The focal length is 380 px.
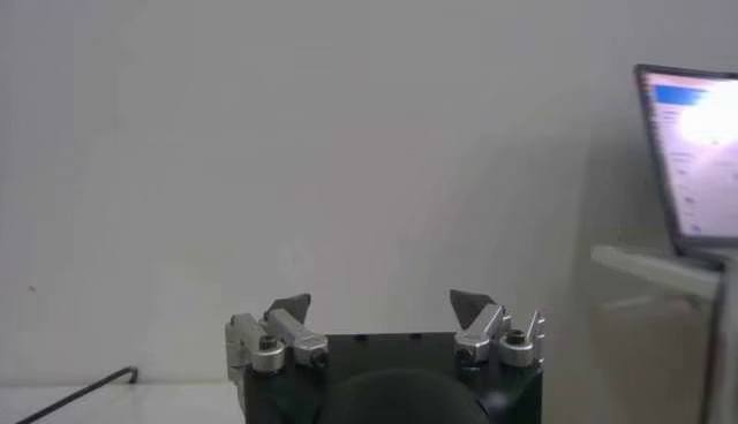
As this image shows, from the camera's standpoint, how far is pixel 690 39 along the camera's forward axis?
57.3 cm

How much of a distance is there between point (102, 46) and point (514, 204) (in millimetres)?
580

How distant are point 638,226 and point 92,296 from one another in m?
0.803

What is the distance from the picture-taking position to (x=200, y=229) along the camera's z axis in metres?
0.499

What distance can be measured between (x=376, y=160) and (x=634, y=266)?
33.5cm

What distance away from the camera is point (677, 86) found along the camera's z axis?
0.516 m

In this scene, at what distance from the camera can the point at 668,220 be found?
17.89 inches

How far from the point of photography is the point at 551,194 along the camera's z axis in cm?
57.3

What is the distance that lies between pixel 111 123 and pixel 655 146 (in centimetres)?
68.2

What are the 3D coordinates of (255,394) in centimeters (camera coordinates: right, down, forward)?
(-4.2, 6.3, 13.5)

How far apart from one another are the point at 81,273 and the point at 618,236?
0.775 m

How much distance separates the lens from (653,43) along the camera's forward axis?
0.564 m

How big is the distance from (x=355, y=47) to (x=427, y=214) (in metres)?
0.243

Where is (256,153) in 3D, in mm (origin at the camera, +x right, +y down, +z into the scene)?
(-149, -84, 491)

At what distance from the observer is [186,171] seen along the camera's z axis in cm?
48.1

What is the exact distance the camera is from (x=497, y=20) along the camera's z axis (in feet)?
1.687

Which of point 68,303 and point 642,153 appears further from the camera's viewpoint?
point 642,153

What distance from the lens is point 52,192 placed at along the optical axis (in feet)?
1.511

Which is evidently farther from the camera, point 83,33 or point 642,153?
point 642,153

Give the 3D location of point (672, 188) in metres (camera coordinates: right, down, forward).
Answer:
(0.371, -0.038, 0.463)

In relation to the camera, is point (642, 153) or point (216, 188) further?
point (642, 153)
